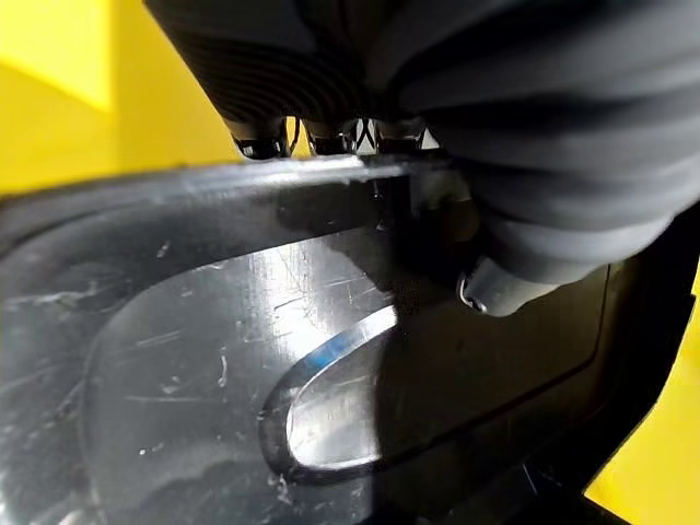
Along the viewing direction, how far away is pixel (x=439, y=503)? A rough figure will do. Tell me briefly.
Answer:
The camera is separated from pixel (x=439, y=503) by 6 in.
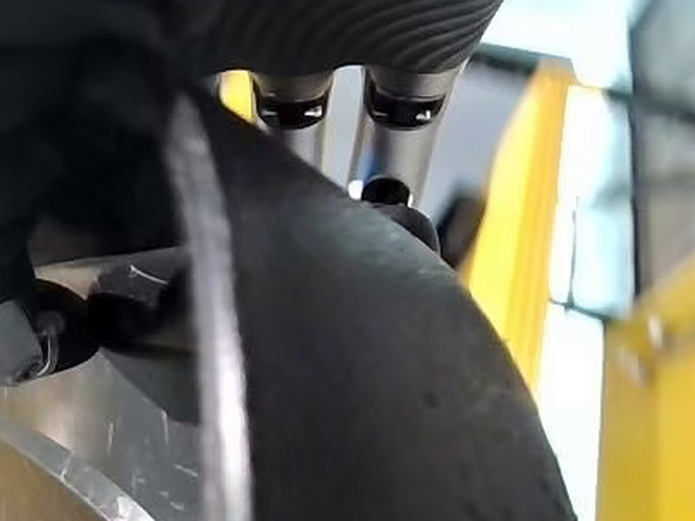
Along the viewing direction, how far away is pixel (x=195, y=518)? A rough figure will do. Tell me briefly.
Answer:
The camera is separated from pixel (x=195, y=518) by 4 in.
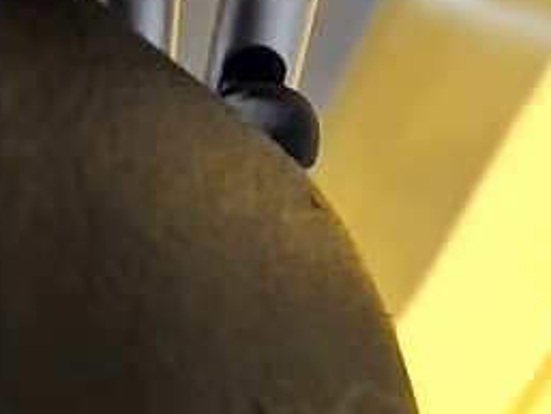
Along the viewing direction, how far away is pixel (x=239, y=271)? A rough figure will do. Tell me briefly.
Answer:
The camera is separated from pixel (x=239, y=271) by 2 in.
